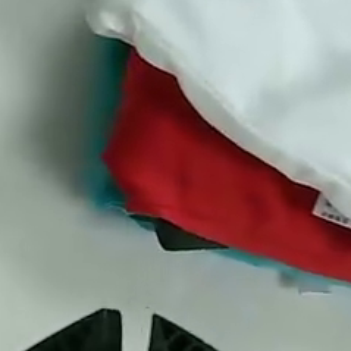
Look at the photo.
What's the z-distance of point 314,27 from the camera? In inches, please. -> Estimated at 7.9 inches.
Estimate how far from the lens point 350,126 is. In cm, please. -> Close to 19.4 centimetres.
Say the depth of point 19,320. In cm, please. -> Roughly 23.8 centimetres.
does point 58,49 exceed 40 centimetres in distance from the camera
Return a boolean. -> False
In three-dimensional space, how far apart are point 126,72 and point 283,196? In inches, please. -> approx 2.6 inches
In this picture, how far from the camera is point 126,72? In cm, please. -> The camera is 22.5 centimetres from point 126,72.
